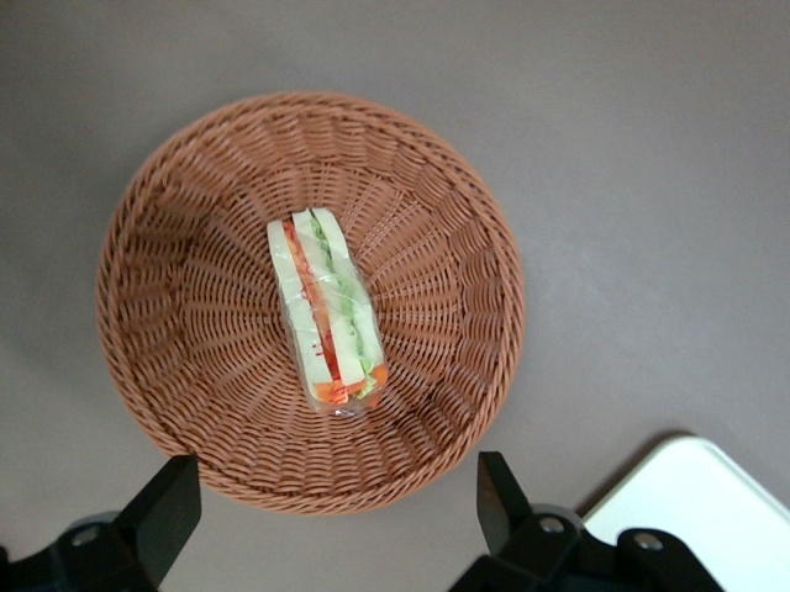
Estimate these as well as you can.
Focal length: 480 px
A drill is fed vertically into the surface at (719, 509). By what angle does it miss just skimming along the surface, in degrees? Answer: 89°
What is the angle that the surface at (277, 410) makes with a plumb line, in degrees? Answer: 79°
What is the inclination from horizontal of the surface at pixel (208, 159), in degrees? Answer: 59°
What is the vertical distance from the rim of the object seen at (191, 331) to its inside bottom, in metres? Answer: 0.04 m
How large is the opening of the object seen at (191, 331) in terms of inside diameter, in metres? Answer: 0.27 m
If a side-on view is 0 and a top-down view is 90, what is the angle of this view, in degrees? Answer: 81°
